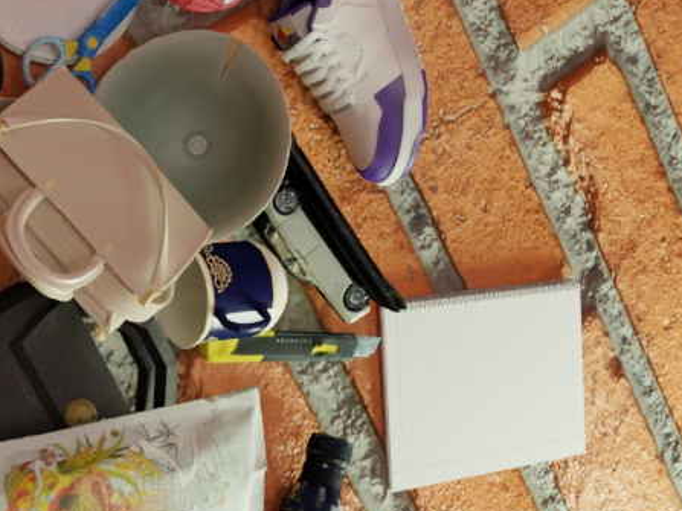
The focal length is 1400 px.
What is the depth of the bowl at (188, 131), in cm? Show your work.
Edge pixels: (131, 50), (264, 209)
Real size across the view ≈ 16.9 cm
Size in the image = √((264 - 131)² + (209 - 50)²) = 207 px
Depth = focal length · real size / size in the image = 1400 · 16.9 / 207 = 114.3 cm
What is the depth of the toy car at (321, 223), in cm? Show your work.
Edge pixels: (291, 143), (403, 310)
Real size across the view ≈ 17.3 cm
Size in the image = √((403 - 291)² + (310 - 143)²) = 201 px
Depth = focal length · real size / size in the image = 1400 · 17.3 / 201 = 120.5 cm
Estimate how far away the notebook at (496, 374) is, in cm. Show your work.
Edge pixels: (482, 290), (482, 474)
Real size across the view ≈ 17.7 cm
Size in the image = 474 - 290 = 184 px
Depth = focal length · real size / size in the image = 1400 · 17.7 / 184 = 134.7 cm
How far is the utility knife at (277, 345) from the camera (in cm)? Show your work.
Edge pixels: (197, 349), (379, 344)
Real size across the view ≈ 15.9 cm
Size in the image = √((379 - 197)² + (349 - 344)²) = 182 px
Depth = focal length · real size / size in the image = 1400 · 15.9 / 182 = 122.3 cm
